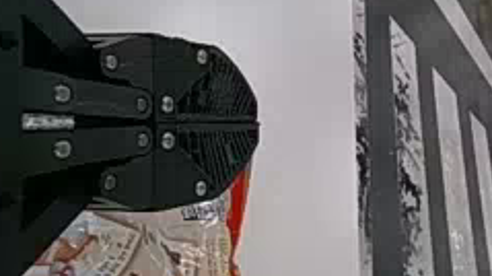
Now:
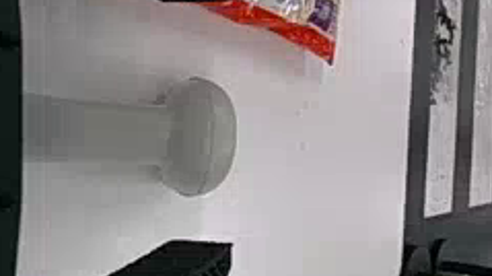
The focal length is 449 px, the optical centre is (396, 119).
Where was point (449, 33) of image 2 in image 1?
[416, 200]
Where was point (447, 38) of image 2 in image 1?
[414, 205]
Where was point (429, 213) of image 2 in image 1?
out of view
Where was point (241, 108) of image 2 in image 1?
out of view
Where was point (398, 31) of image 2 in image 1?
out of view
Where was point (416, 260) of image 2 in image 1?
out of view
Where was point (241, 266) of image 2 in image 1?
out of view
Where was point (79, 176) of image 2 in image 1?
out of view
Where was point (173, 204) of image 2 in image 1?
out of view
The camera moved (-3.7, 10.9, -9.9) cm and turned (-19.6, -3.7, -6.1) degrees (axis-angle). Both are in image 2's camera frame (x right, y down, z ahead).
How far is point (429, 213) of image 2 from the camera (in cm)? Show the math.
Same point in image 1: out of view, so can't triangulate
Depth by eye ≈ 248.3 cm
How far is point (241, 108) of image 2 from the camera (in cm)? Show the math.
Same point in image 1: out of view, so can't triangulate
Depth by eye ≈ 34.4 cm
